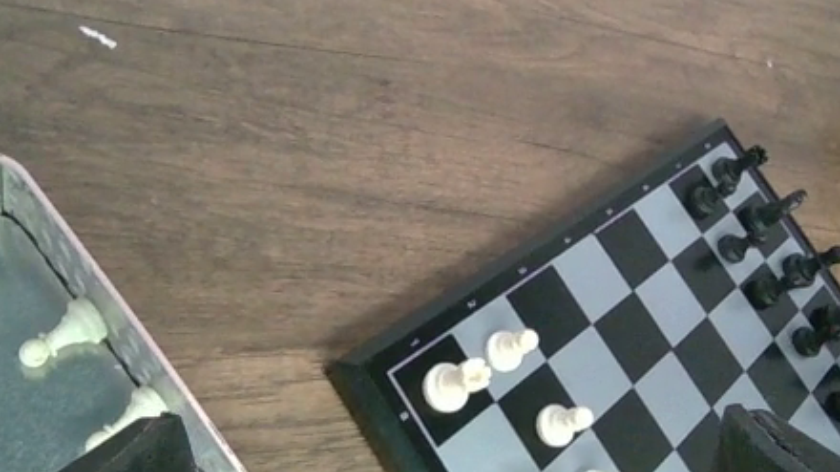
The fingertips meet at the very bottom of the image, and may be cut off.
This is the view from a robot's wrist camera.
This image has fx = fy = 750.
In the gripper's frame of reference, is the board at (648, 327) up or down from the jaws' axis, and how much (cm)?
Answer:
13.1 centimetres down.
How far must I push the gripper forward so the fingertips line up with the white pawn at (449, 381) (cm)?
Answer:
Roughly 14.9 centimetres.
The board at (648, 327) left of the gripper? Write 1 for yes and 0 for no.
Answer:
0
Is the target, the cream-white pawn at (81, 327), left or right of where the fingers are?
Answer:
Left.
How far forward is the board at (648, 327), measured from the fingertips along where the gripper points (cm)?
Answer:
Roughly 21.2 centimetres.
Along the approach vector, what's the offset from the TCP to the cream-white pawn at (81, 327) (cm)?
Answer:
Roughly 12.0 centimetres.
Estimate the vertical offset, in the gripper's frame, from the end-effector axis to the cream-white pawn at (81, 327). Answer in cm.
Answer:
6.6 centimetres down.
